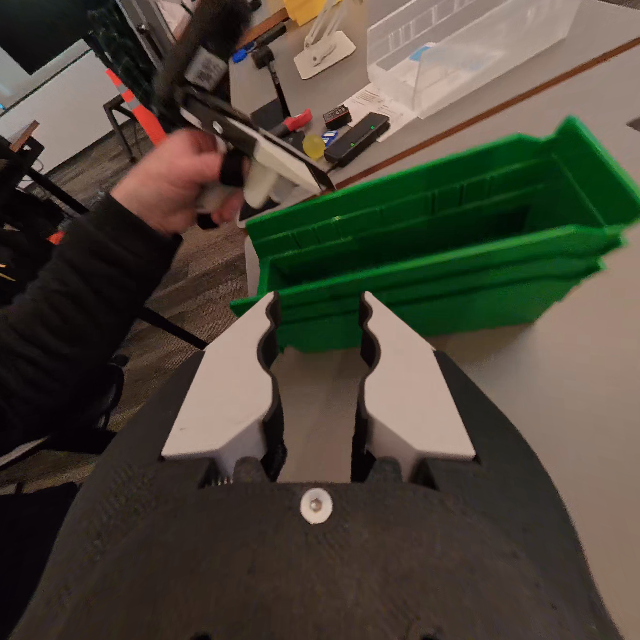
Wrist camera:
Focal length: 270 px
How far does the camera sit from the point at (138, 322) in cm?
=> 168 cm
Which of the point at (166, 90) and the point at (452, 259) is at the greater distance from the camera?
=> the point at (166, 90)
Is the point at (16, 426) nearer the camera than the point at (344, 132), or is it the reverse?
=> the point at (16, 426)
